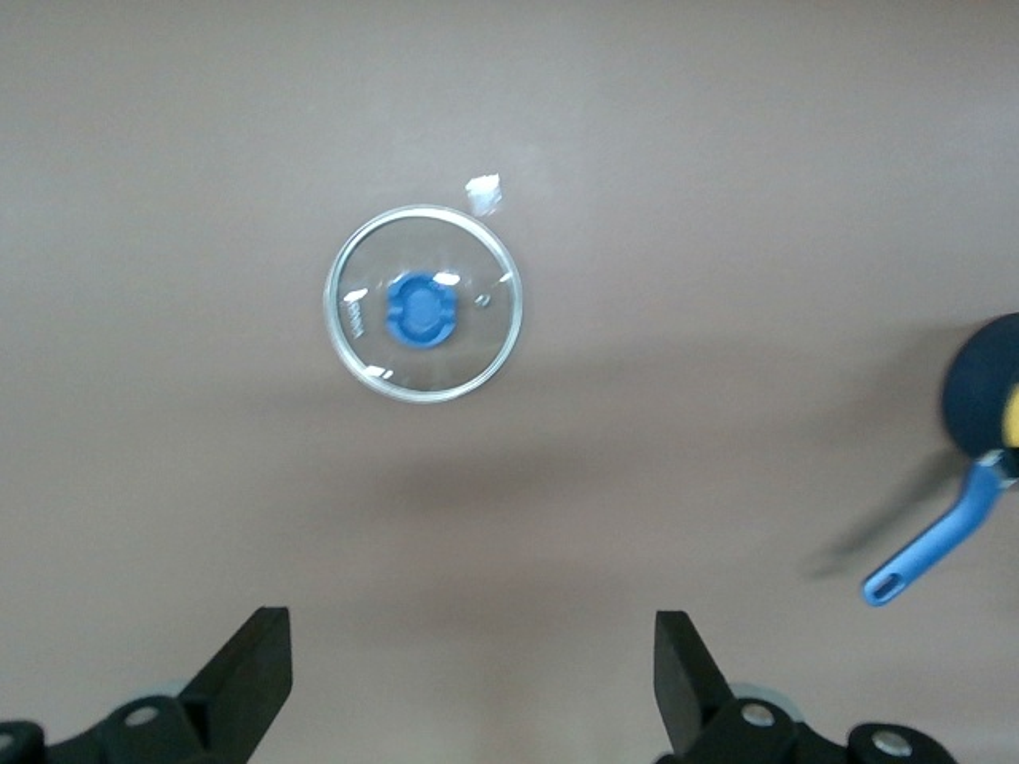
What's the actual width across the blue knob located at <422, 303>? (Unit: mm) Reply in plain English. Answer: To grasp the blue knob located at <422, 303>, the gripper must open about 54mm.
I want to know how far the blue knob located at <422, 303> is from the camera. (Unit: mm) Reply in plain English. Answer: The z-distance from the camera to the blue knob located at <422, 303> is 497mm.
